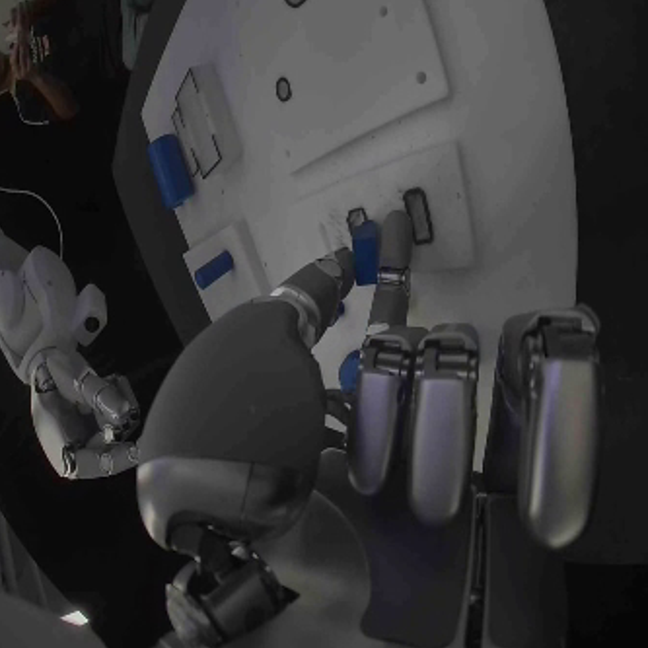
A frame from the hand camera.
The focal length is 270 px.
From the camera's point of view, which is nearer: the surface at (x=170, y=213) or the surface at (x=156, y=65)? The surface at (x=156, y=65).
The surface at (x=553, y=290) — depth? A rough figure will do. 10 cm.
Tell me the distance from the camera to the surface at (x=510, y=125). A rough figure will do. 8 cm.
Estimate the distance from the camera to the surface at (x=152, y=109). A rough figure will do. 23 cm.
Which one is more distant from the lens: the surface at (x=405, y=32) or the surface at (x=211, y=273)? The surface at (x=211, y=273).
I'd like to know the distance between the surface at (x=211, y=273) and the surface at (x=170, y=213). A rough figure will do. 18 cm.
